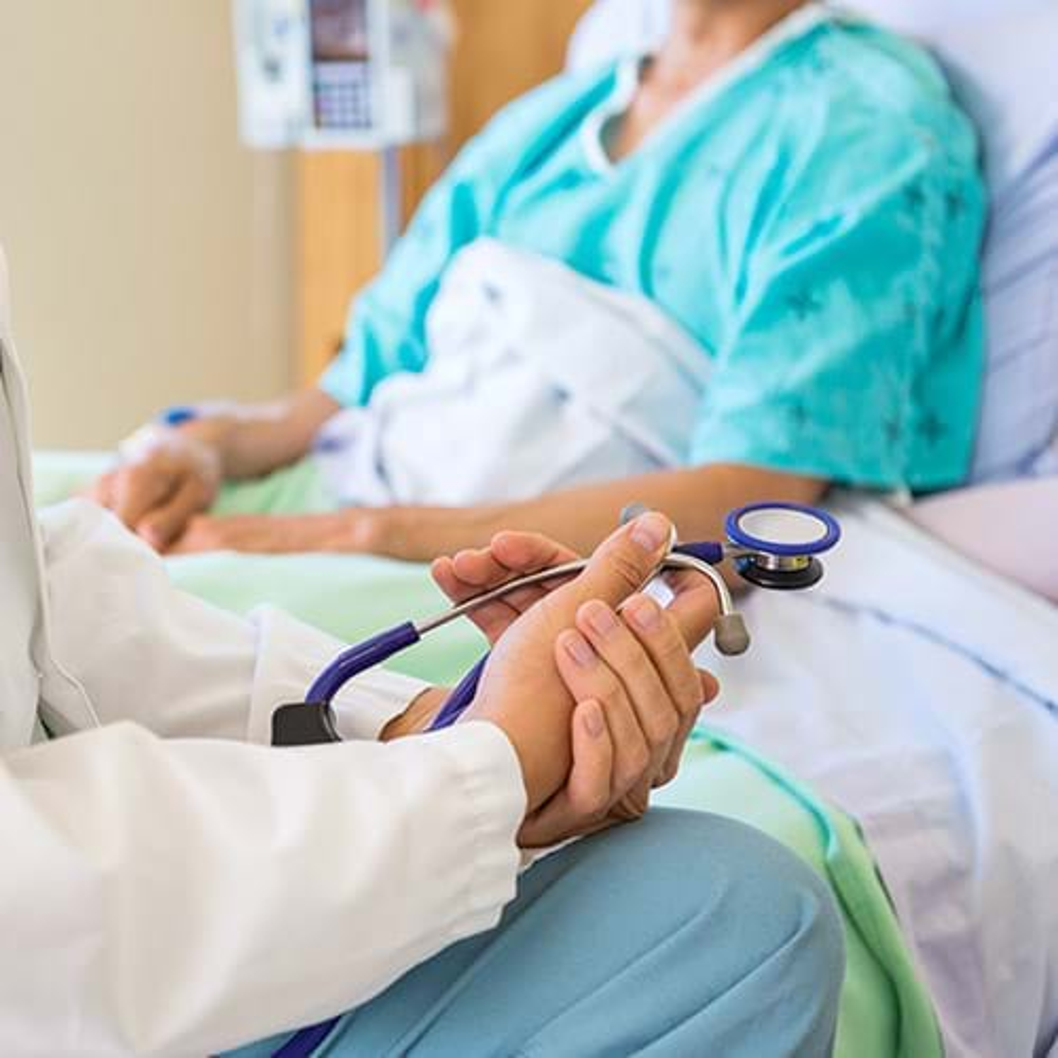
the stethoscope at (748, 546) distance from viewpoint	89 cm
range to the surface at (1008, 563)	122 cm
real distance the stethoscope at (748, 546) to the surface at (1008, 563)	38 cm
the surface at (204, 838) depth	80 cm
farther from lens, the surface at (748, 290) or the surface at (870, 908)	the surface at (748, 290)
